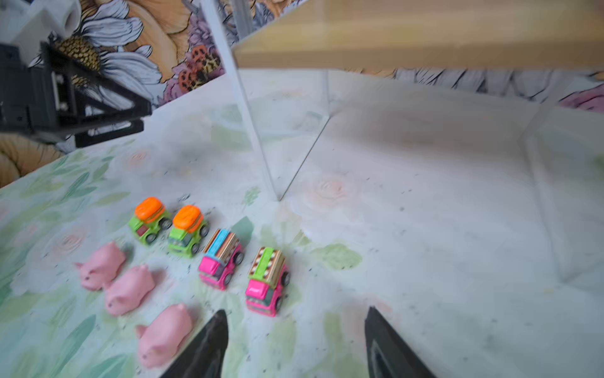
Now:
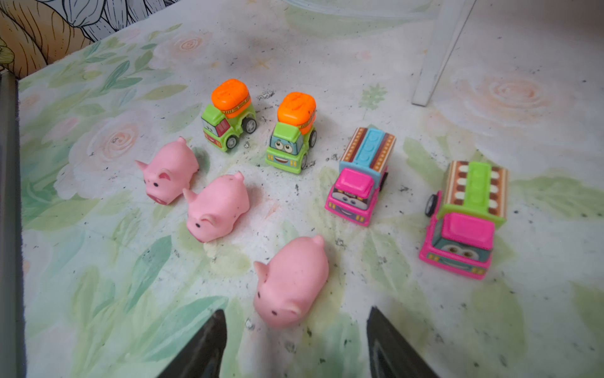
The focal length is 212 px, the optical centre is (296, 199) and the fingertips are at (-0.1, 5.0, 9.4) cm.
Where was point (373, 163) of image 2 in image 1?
[217, 252]
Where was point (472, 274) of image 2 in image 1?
[268, 314]
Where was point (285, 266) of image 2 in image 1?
[155, 326]
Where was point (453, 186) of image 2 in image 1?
[253, 263]
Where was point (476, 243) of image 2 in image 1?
[258, 296]
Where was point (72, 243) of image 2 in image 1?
[18, 331]
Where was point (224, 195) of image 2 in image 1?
[130, 282]
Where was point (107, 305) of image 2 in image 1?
[39, 375]
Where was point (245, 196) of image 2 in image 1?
[149, 279]
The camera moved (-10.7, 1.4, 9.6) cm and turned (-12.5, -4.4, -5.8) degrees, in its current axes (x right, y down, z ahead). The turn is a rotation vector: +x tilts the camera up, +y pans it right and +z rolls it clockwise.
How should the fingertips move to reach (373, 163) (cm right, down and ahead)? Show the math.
Match in image 1: (217, 252)
Lens distortion: small
Corrected for the turn = (217, 252) rotated by (12.5, 4.4, 5.8) degrees = (234, 197)
Shift in x = 234 - 373 = -139 px
Pixels from centre = 234 - 296 = -62 px
Depth = (focal length · move right - pixels from centre · move ahead) / shift = (212 · (-10.7) - (-62) · 9.6) / (-139) = (-2268.4 - (-595.2)) / (-139) = -1673.2 / (-139) = 12.0 cm
Right of the camera ≈ 4.4 cm
Down from the camera ≈ -1.9 cm
Offset = (right, down, depth) - fingertips = (4.4, -1.9, 12.0) - (-0.1, 5.0, 9.4) = (4.5, -6.9, 2.6) cm
Between the fingers? no
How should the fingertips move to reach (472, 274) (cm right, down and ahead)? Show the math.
Match in image 1: (268, 314)
Lens distortion: small
Corrected for the turn = (268, 314) rotated by (12.5, 4.4, 5.8) degrees = (278, 257)
Shift in x = 278 - 472 = -194 px
Pixels from centre = 278 - 296 = -18 px
Depth = (focal length · move right - pixels from centre · move ahead) / shift = (212 · (-10.7) - (-18) · 9.6) / (-194) = (-2268.4 - (-172.8)) / (-194) = -2095.6 / (-194) = 10.8 cm
Right of the camera ≈ 9.0 cm
Down from the camera ≈ 3.6 cm
Offset = (right, down, depth) - fingertips = (9.0, 3.6, 10.8) - (-0.1, 5.0, 9.4) = (9.1, -1.4, 1.4) cm
Between the fingers? no
